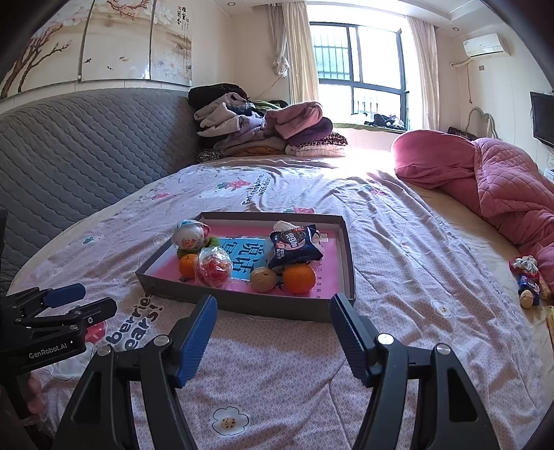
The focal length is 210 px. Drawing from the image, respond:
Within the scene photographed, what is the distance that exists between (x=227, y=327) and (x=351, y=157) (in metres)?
1.14

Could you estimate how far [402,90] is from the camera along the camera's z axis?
7.578 feet

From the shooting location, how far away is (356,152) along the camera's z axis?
1244 mm

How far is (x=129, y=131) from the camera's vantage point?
0.75m

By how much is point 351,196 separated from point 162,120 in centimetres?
113.4

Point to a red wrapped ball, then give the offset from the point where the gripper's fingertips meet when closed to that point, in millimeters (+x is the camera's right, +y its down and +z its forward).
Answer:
(213, 267), offset (-75, -7, 119)

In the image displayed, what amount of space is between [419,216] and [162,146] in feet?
4.04

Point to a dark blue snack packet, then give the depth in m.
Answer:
(294, 246), 0.270 m

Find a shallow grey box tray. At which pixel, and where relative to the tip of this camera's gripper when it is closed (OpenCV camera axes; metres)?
(242, 305), offset (-0.038, 0.036, 0.108)

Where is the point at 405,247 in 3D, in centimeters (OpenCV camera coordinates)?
(23.8, 0.9, 33.5)

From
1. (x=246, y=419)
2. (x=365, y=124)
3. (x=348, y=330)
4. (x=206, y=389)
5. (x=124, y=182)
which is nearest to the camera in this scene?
(x=348, y=330)

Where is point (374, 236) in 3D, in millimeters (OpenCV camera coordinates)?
(192, -11, 378)

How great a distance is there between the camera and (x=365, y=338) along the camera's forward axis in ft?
0.25

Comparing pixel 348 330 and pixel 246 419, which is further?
pixel 246 419

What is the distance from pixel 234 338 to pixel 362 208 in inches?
16.68

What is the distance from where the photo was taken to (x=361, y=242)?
36.6cm

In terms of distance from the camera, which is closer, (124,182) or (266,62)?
(124,182)

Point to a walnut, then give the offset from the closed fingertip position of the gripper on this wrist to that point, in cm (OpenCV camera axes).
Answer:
(263, 279), offset (-1.5, 0.9, 12.9)

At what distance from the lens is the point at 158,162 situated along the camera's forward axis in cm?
97.8

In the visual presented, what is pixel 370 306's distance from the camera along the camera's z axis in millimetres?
233

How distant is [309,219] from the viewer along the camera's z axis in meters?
0.41
